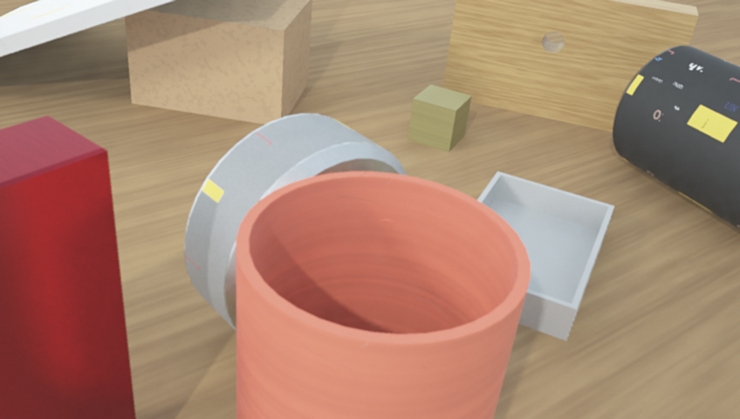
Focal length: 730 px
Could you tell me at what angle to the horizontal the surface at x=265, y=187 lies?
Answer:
35 deg.
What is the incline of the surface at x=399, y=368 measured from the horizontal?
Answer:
90 deg.
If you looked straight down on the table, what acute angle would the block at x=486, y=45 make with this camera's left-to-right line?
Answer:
18 deg.
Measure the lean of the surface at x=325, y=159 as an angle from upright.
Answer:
45 deg.
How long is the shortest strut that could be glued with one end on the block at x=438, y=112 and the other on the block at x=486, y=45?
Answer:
0.051 m.
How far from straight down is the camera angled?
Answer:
58 deg.
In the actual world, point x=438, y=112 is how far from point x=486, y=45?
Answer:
0.083 m.
